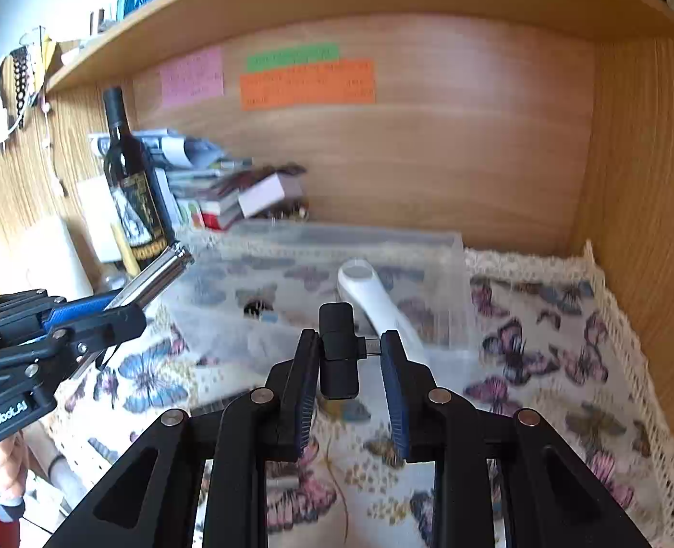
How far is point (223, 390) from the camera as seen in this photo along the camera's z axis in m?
0.229

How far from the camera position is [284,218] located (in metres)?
0.408

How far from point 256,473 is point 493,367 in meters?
0.238

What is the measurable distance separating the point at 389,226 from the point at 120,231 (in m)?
0.424

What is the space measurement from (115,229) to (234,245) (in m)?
0.214

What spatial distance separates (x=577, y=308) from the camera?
0.264 m

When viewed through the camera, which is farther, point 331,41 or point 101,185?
point 101,185

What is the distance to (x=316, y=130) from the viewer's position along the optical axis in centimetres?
38.7

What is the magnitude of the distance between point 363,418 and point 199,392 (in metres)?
0.143

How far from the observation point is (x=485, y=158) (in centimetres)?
34.3

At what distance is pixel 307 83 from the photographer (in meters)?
0.348

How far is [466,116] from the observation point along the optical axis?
0.319m

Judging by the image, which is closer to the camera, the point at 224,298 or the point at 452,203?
the point at 224,298

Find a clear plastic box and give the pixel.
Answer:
(317, 277)

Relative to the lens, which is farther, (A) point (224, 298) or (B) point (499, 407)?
(A) point (224, 298)

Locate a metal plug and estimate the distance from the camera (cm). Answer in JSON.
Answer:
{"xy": [338, 351], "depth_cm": 11.7}

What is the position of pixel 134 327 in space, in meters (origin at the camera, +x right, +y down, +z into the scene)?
(-0.101, 0.027, 0.121)

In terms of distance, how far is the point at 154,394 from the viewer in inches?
8.76

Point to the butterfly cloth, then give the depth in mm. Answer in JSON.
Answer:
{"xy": [547, 363], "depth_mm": 217}

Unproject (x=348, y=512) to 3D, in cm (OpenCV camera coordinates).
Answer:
(0.6, 15.4, 14.5)
